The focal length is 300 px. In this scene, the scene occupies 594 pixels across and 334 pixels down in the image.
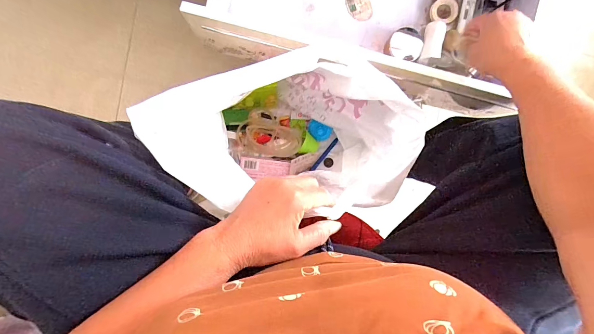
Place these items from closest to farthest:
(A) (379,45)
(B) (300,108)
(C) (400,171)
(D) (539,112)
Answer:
(D) (539,112) → (C) (400,171) → (A) (379,45) → (B) (300,108)

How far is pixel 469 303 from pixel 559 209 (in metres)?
0.169

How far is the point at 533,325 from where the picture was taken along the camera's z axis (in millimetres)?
310

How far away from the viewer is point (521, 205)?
343 millimetres

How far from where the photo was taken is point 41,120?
26.8 centimetres

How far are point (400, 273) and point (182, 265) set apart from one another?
7.71 inches

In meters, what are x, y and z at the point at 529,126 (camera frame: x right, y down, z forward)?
(0.255, -0.045, 0.326)

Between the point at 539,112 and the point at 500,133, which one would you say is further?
the point at 500,133

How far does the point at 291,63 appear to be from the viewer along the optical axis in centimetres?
42.8

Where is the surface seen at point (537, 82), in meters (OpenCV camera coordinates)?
(0.256, -0.090, 0.317)

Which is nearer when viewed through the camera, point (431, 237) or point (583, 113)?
point (583, 113)

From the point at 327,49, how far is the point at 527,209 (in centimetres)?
32.2

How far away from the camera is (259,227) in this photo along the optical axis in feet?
0.957

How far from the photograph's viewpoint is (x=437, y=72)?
46.2 centimetres

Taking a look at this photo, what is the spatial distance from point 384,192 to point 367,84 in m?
0.171

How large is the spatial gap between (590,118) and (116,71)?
881mm

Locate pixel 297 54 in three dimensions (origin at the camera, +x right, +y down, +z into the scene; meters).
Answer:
(0.001, -0.161, 0.425)

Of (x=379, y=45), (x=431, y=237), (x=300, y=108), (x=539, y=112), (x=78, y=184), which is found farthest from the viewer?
(x=300, y=108)

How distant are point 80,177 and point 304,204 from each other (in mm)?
209

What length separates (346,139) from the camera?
73.2 cm

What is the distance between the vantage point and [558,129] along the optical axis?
0.292 metres

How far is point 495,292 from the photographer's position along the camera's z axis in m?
0.336

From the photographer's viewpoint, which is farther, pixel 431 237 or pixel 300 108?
pixel 300 108
